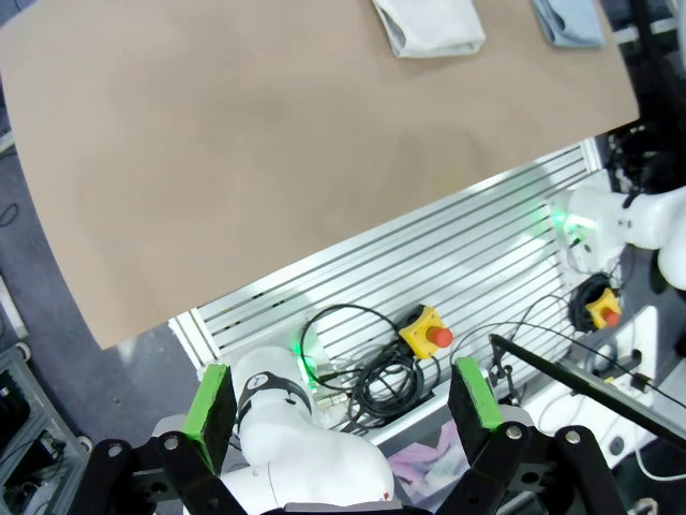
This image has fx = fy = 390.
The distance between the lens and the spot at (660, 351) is 1.112 m.
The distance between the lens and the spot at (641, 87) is 1.557 m.
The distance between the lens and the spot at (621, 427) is 0.966 m.
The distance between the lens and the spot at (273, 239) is 0.554 m.
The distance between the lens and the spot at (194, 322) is 0.687 m.
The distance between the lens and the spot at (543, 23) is 0.580 m.
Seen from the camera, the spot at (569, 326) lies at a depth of 0.889 m.
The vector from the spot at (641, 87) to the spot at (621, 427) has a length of 1.827 m.
